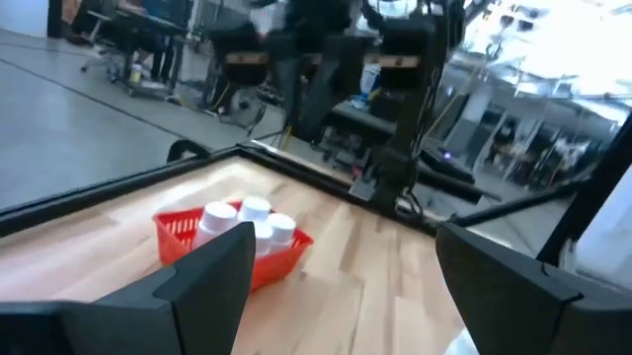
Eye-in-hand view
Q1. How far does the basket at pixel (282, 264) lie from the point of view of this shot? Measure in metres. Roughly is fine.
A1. 0.37 m

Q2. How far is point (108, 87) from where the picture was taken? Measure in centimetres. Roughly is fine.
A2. 392 cm

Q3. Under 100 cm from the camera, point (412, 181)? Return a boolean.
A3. True

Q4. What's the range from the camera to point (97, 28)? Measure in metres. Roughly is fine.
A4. 3.86 m

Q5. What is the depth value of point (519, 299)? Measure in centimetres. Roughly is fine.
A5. 7 cm

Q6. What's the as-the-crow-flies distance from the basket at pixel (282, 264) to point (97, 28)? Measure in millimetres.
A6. 4810 mm

